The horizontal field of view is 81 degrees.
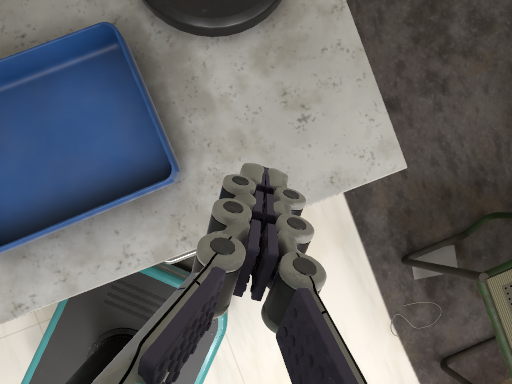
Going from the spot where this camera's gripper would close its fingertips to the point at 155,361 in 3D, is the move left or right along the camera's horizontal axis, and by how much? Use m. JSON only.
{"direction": "left", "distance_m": 0.021}

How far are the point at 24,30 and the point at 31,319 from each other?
114.6 centimetres

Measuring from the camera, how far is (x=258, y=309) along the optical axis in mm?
1120

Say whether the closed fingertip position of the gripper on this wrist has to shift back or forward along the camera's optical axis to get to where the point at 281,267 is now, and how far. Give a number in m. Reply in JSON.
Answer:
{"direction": "back", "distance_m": 0.058}

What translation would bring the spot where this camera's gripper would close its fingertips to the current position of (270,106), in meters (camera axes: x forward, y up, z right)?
(0.154, 0.090, 0.013)

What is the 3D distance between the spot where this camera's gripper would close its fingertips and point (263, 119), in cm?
17.1

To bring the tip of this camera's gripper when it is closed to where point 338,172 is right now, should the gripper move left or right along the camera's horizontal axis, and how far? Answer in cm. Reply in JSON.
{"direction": "right", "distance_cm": 8.2}

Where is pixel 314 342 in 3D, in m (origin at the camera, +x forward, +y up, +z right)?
(0.075, -0.038, 0.015)

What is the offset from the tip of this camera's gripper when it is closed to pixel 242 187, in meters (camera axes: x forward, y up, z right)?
(-0.021, 0.006, -0.008)

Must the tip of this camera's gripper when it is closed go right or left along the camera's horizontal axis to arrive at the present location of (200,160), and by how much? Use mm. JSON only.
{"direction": "left", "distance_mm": 57}

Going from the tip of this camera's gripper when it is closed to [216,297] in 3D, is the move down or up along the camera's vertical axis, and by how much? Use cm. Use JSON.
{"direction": "down", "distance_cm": 2.5}

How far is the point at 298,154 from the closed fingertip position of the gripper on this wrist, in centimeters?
16.6

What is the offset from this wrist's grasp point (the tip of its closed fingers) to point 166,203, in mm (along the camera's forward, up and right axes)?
(147, -8, -90)

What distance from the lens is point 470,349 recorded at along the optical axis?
1.149 meters

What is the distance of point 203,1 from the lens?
0.281 m

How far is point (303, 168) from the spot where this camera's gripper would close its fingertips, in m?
0.164

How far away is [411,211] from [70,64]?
118.4 cm

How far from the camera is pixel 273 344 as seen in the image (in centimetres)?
112.3

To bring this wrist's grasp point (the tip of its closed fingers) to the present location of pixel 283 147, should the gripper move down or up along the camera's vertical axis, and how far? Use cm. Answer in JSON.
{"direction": "up", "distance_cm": 4.9}

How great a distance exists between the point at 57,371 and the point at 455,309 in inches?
53.95
